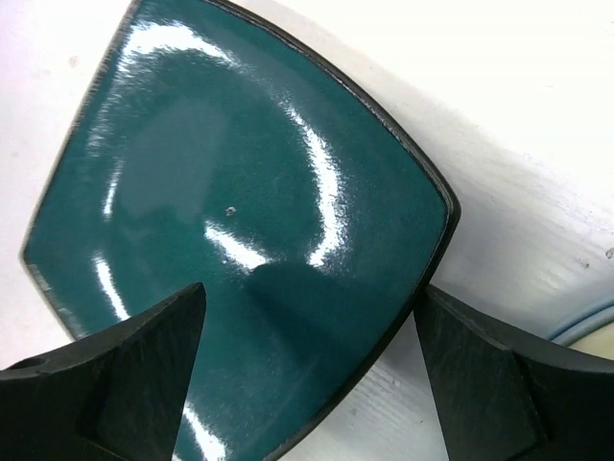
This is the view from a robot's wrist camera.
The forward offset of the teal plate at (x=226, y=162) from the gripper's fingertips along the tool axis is 1.8 inches.
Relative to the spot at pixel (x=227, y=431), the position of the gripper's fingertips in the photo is higher.
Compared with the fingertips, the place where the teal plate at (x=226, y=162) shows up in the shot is higher.
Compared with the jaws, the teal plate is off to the left.
